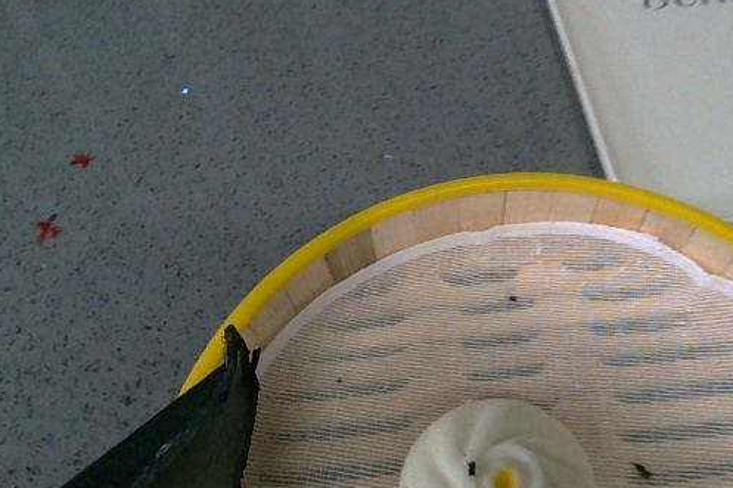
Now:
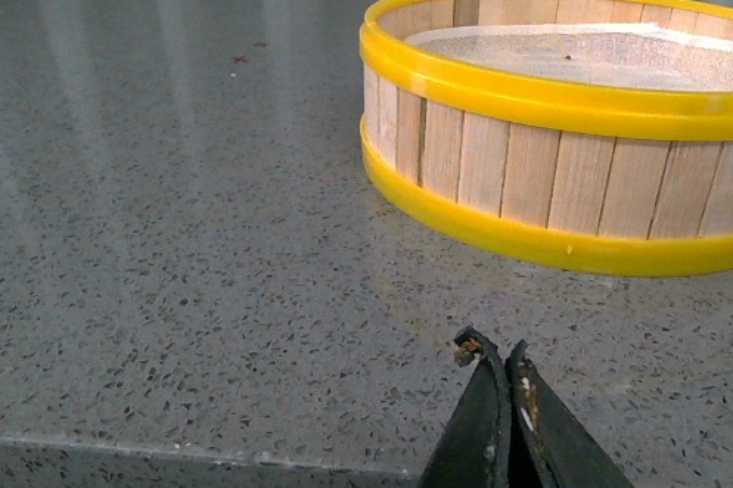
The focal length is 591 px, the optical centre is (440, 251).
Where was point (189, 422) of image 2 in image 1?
out of view
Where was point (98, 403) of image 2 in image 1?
out of view
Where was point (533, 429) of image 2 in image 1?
on the gripper
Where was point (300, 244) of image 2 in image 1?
out of view
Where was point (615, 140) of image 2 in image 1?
out of view
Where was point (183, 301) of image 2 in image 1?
out of view
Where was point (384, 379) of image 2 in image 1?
out of view
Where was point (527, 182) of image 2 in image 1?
out of view
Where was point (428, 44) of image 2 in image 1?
[292, 345]
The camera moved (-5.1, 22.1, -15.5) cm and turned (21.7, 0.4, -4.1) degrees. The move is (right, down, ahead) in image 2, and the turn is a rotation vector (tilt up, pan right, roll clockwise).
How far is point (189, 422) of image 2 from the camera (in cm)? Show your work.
In image 1: out of view, so can't triangulate
Estimated depth ≈ 15.1 cm
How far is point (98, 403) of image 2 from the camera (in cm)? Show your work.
In image 1: out of view, so can't triangulate
Estimated depth ≈ 15.5 cm
